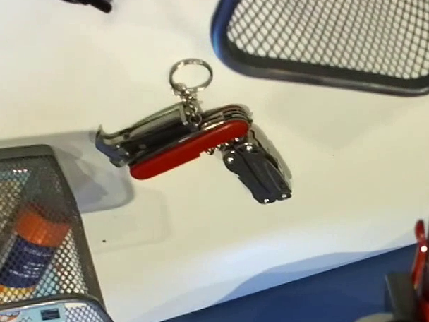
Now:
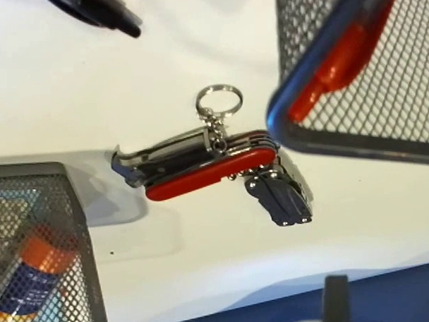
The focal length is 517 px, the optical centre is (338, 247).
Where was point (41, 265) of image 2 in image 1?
[35, 238]
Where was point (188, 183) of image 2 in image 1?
[169, 159]
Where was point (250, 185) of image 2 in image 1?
[228, 160]
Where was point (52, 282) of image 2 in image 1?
[47, 254]
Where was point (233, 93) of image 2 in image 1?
[203, 67]
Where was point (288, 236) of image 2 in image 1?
[273, 218]
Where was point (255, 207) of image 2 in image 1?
[236, 186]
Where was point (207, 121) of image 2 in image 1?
[182, 97]
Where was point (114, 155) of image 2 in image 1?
[98, 135]
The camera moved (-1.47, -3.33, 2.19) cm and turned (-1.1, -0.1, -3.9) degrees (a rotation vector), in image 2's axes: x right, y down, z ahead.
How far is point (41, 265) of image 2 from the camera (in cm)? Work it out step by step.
Match in image 1: (35, 238)
Lens distortion: small
Corrected for the turn = (35, 238) rotated by (1.1, 0.1, 3.9) degrees = (38, 208)
Shift in y = 208 - 265 = -57 px
Pixels from centre = 208 - 247 = -39 px
Depth = (focal length * move down - pixels from centre * move ahead) / shift = (517 * (-3.33) - (-39) * 2.19) / (-57) = (-1721.61 - (-85.41)) / (-57) = -1636.2 / (-57) = 28.7 cm
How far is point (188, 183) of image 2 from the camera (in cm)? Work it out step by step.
Match in image 1: (169, 159)
Lens distortion: small
Corrected for the turn = (169, 159) rotated by (1.1, 0.1, 3.9) degrees = (176, 137)
Shift in y = 137 - 183 = -46 px
Pixels from centre = 137 - 247 = -110 px
Depth = (focal length * move down - pixels from centre * move ahead) / shift = (517 * (-3.33) - (-110) * 2.19) / (-46) = (-1721.61 - (-240.9)) / (-46) = -1480.71 / (-46) = 32.2 cm
